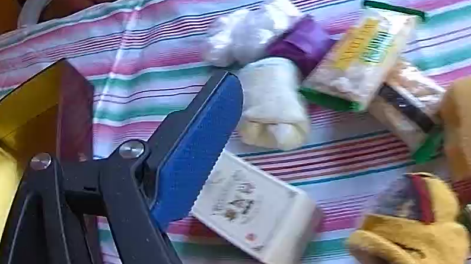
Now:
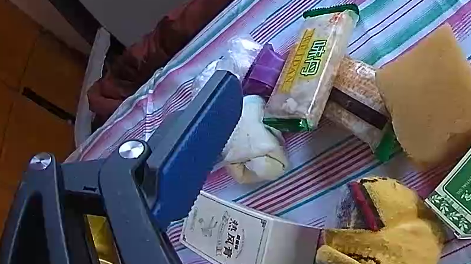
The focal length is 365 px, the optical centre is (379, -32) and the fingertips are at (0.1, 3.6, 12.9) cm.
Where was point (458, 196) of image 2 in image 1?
out of view
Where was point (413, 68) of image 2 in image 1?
out of view
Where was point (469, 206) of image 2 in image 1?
out of view
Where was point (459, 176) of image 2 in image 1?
out of view
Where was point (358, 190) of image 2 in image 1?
[419, 183]
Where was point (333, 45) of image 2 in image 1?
[399, 42]
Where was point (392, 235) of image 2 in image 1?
[439, 231]
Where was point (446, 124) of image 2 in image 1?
out of view
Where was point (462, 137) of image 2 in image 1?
out of view
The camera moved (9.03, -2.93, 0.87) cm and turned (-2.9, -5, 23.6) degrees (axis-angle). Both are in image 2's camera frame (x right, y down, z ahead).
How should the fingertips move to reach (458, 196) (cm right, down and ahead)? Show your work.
In image 1: out of view, so can't triangulate
Depth ≈ 15.5 cm
Right of the camera ≈ 4.0 cm
Down from the camera ≈ 11.5 cm
Offset = (right, down, depth) - fingertips = (4.0, 11.5, 15.5) - (0.1, 3.6, 12.9) = (3.9, 7.9, 2.6) cm
Between the fingers? no
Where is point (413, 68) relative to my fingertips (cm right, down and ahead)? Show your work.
In image 1: out of view, so can't triangulate
Depth ≈ 20.2 cm
Right of the camera ≈ 1.9 cm
Down from the camera ≈ 5.7 cm
Offset = (right, down, depth) - fingertips = (1.9, 5.7, 20.2) - (0.1, 3.6, 12.9) = (1.8, 2.1, 7.3) cm
Between the fingers? no
